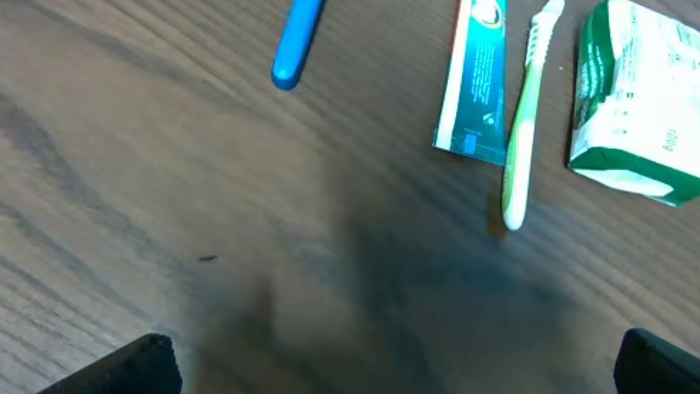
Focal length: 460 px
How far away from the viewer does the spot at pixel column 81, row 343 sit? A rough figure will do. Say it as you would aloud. One hundred fifty-eight millimetres
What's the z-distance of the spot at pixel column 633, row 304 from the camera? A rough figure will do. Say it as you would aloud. One hundred eighty-five millimetres
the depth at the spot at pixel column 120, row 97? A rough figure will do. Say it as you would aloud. One hundred eighty-nine millimetres
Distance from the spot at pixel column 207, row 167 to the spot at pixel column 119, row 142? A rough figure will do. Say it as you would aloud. Thirty-four millimetres
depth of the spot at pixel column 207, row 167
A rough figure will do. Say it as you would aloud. One hundred eighty-three millimetres
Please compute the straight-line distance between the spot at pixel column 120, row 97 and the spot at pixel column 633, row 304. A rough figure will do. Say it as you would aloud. Two hundred twenty-five millimetres
